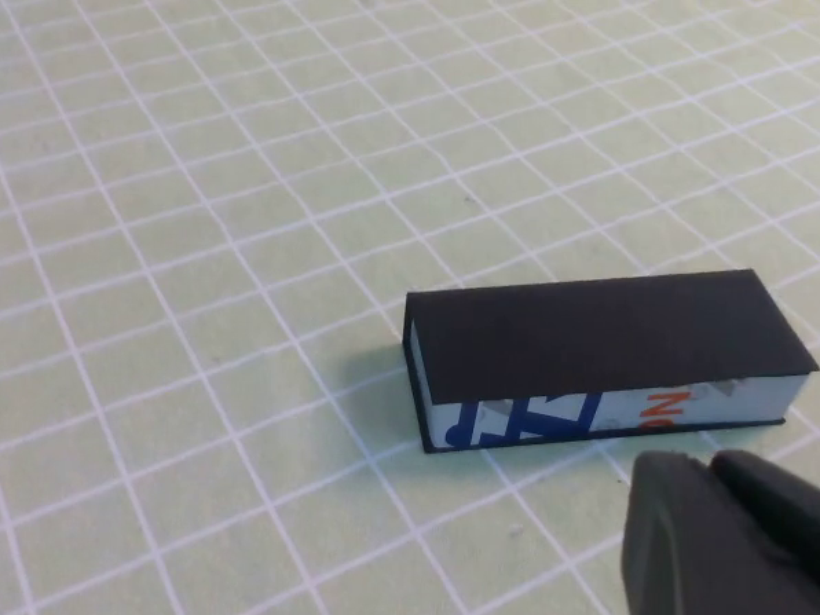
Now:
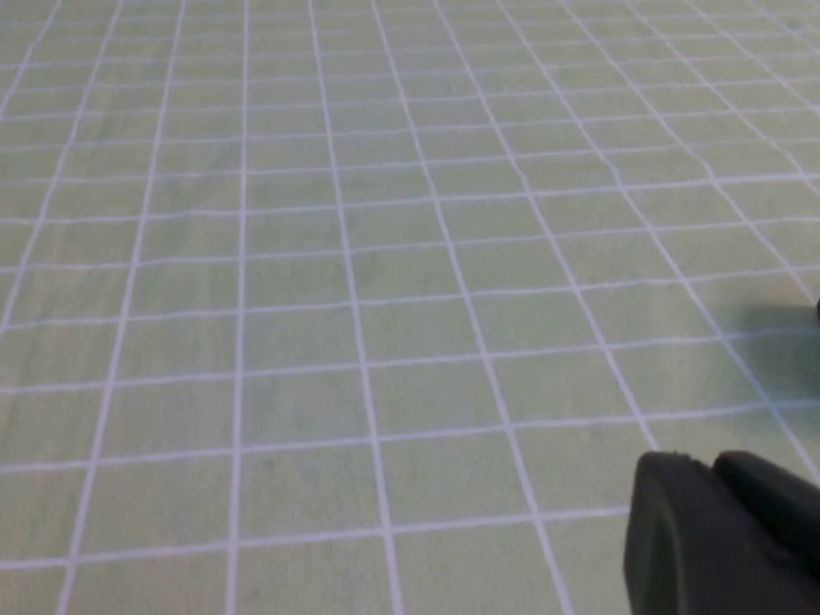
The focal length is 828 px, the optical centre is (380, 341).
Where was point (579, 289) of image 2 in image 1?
[206, 376]
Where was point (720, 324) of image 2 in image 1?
[327, 382]
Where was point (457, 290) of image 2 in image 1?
[90, 408]
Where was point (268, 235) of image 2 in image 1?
out of view
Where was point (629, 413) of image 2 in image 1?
[260, 503]
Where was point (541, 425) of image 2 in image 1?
[186, 541]
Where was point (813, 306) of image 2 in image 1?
[400, 342]
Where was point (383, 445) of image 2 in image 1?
[40, 612]
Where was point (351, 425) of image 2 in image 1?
[6, 597]
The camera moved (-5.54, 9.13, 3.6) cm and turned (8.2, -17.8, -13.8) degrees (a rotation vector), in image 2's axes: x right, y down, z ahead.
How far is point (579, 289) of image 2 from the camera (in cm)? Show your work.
Same point in image 1: (206, 376)
Lens distortion: small
Without the rotation = (206, 376) rotated by (-8.2, 17.8, 13.8) degrees = (446, 483)
Disparity in y = 483 - 289 = 194 px
Pixels from centre = 483 - 341 = 142 px
Depth = (focal length · move down - pixels from centre · move ahead) / disparity = (828 · 9.13 - 142 · 3.6) / 194 = (7559.64 - 511.2) / 194 = 7048.44 / 194 = 36.3 cm
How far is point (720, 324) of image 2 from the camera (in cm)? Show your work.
Same point in image 1: (327, 382)
Lens distortion: small
Without the rotation = (327, 382) rotated by (-8.2, 17.8, 13.8) degrees = (564, 522)
Disparity in y = 522 - 324 = 198 px
Pixels from centre = 522 - 341 = 181 px
Depth = (focal length · move down - pixels from centre · move ahead) / disparity = (828 · 9.13 - 181 · 3.6) / 198 = (7559.64 - 651.6) / 198 = 6908.04 / 198 = 34.9 cm
